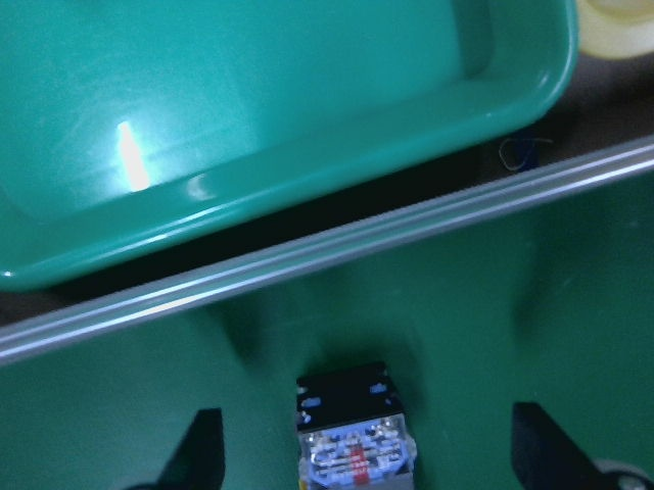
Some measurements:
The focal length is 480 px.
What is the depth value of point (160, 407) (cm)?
It's roughly 18.6 cm from the lens.

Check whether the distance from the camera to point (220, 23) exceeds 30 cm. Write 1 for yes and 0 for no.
0

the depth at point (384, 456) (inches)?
Maybe 7.0 in.

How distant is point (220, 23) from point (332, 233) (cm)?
I get 9.1 cm.

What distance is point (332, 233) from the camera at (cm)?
Roughly 16.9 cm.

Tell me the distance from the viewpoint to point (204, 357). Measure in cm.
Looks like 18.1 cm.

